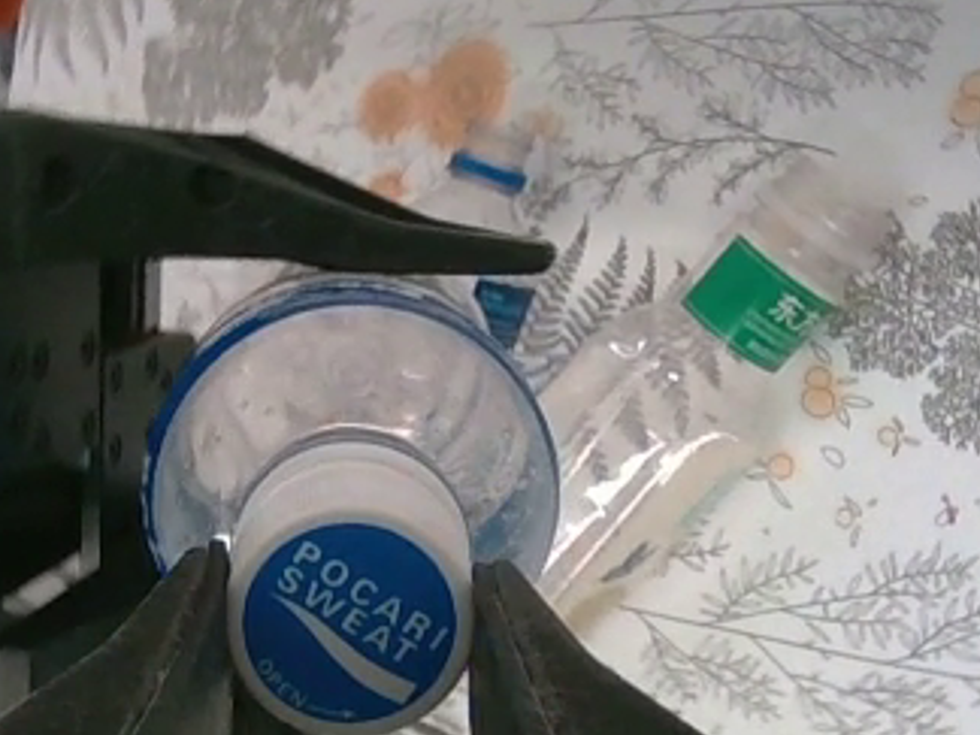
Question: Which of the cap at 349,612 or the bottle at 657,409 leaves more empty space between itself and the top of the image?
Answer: the cap

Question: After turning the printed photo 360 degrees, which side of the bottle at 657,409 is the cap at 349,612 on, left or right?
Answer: left

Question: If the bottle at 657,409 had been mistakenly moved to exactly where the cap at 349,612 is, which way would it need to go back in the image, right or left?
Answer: right

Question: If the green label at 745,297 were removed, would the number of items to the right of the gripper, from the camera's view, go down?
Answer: yes

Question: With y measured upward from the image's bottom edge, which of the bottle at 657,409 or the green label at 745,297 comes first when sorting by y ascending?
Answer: the bottle

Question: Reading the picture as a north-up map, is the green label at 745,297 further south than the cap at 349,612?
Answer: no

